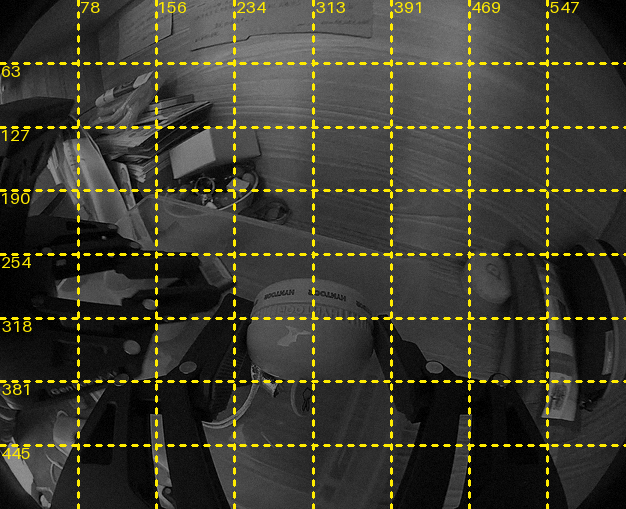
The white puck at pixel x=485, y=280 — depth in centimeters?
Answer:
19.5 centimeters
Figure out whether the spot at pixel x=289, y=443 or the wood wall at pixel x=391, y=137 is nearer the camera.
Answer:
the spot at pixel x=289, y=443
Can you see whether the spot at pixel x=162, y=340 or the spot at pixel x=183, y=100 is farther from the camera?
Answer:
the spot at pixel x=183, y=100
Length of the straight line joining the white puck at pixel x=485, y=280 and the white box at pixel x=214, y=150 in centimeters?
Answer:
28.7 centimeters
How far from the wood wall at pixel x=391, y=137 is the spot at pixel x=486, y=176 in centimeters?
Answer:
10.0 centimeters
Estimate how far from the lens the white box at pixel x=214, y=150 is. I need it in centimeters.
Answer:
18.9 centimeters
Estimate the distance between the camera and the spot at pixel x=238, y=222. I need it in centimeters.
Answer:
17.2 centimeters
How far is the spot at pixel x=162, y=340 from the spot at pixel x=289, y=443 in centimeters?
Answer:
13.1 centimeters
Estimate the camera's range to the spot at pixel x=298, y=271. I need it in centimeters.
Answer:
18.5 centimeters
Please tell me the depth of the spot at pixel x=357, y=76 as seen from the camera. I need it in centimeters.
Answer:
16.3 centimeters
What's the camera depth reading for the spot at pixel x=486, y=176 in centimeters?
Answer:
17.2 centimeters
